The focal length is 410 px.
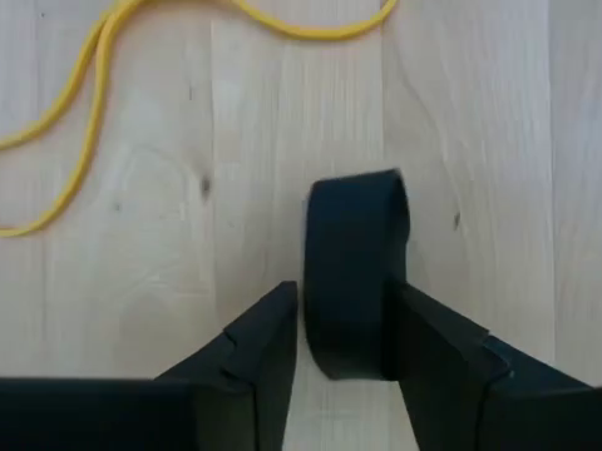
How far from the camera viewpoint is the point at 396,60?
0.111 metres

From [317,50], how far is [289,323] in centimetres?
7.3

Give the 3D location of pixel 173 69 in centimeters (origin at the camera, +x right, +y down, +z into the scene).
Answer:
(-3.5, -4.2, 11.0)

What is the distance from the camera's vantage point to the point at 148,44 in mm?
110

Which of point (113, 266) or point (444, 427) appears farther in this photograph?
point (113, 266)

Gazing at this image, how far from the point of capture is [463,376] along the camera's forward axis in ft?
0.213

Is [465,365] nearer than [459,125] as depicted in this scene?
Yes

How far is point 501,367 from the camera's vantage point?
6.2 cm

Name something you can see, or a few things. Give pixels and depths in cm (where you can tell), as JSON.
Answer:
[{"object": "yellow rubber band", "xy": [87, 119]}, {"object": "small dark clip", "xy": [354, 292], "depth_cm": 9.3}]

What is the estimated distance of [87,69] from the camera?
110mm

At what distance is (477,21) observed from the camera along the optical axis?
11.1 cm

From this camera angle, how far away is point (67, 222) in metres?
0.110

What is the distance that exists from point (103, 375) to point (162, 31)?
9.5cm

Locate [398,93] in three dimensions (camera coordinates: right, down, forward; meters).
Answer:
(0.027, -0.036, 0.111)

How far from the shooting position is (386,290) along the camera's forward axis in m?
0.094

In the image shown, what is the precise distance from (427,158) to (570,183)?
4.1cm

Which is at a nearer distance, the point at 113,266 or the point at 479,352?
the point at 479,352

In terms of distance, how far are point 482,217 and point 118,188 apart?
100 millimetres
